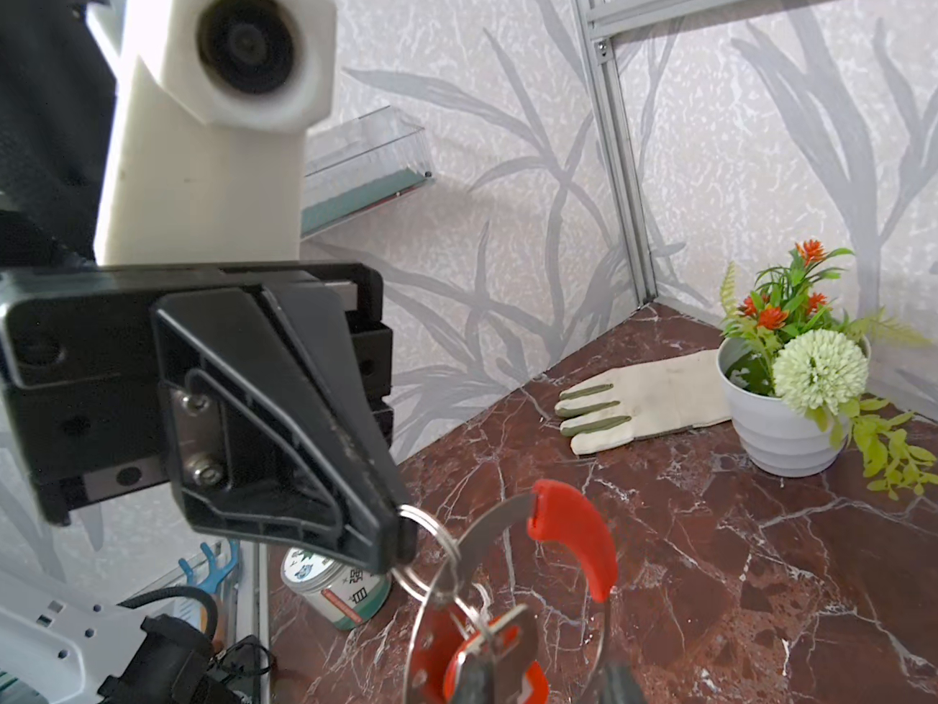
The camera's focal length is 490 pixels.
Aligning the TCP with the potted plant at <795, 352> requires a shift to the right.
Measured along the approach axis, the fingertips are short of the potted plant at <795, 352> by 0.296m.
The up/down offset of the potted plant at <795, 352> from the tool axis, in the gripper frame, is 0.050m down.
